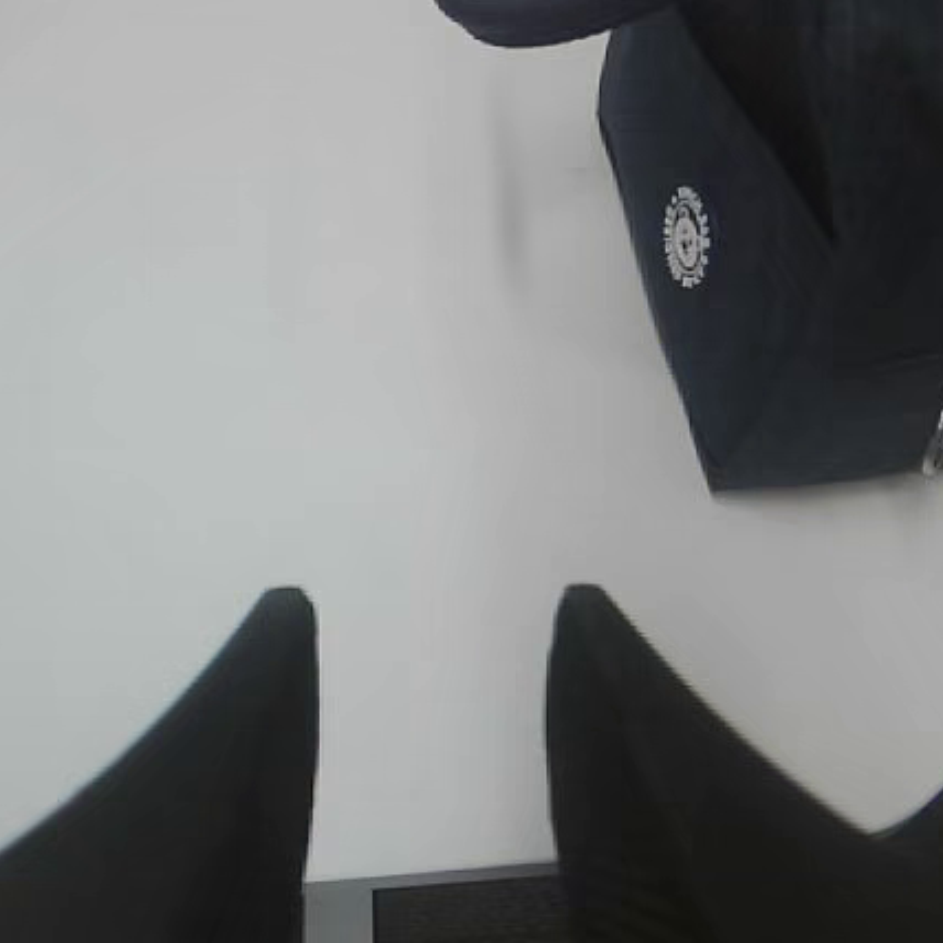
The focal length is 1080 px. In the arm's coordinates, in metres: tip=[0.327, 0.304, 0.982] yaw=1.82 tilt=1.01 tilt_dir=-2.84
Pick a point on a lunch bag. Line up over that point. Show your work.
Lunch bag: at (873, 217)
Spot straight below the gripper: below the image
Error right in the image ≈ 0.109 m
Error up in the image ≈ 0.162 m
Image right, in the arm's axes = (cos(yaw), sin(yaw)) = (cos(1.82), sin(1.82)) = (-0.247, 0.969)
Image up, in the arm's axes = (-sin(yaw), cos(yaw)) = (-0.969, -0.247)
Move = error right × image right + error up × image up = 0.109 × (-0.247, 0.969) + 0.162 × (-0.969, -0.247) = (-0.184, 0.066) m
New position = tip + move = (0.327, 0.304) + (-0.184, 0.066) = (0.143, 0.370) m
Length of the move = √((-0.184)² + 0.066²) = 0.195 m
Lined up before the move (within 0.02 m)? 0.195 ≥ 0.02, so no
